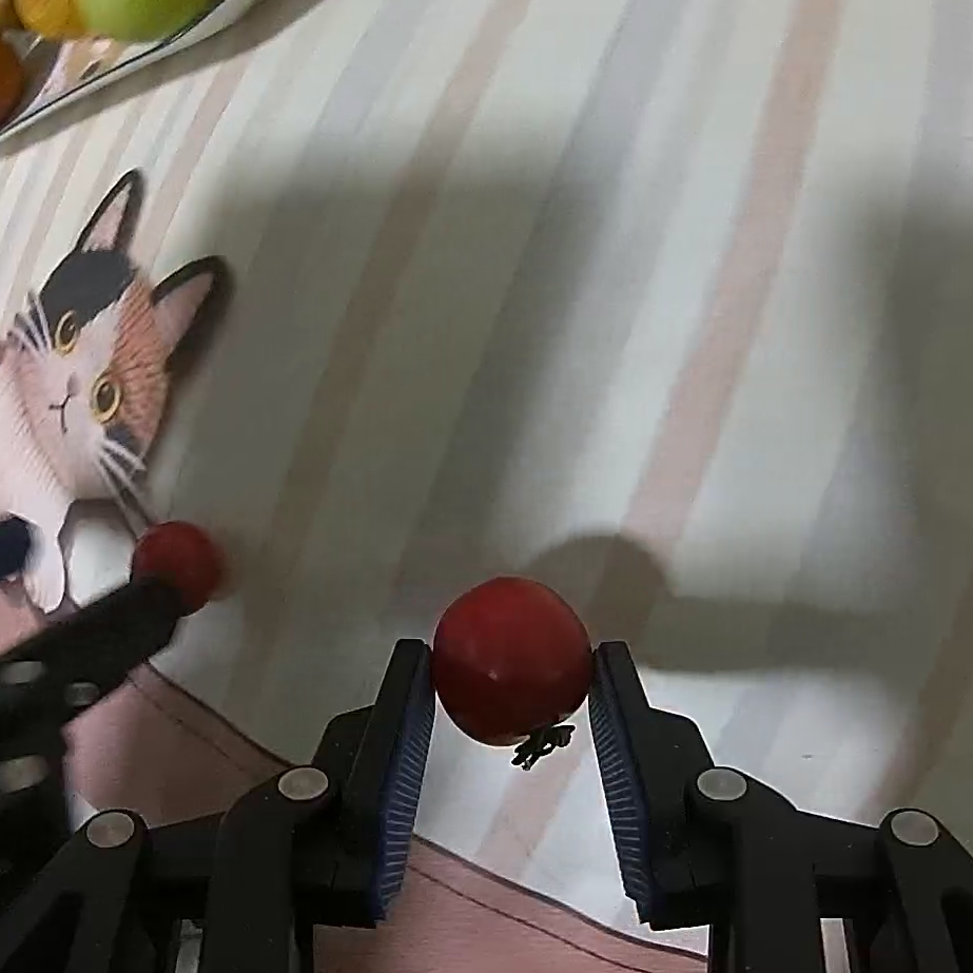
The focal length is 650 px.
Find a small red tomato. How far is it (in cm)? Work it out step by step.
Location: (511, 659)
Edge pixels: (469, 737), (557, 593)
Size in the image = √((557 - 469)² + (737 - 593)²) = 169 px
Real size ≈ 3.2 cm
Depth = focal length · real size / size in the image = 650 · 3.2 / 169 = 12.3 cm
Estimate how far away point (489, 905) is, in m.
0.15
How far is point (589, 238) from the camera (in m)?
0.15
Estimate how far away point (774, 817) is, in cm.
6.4
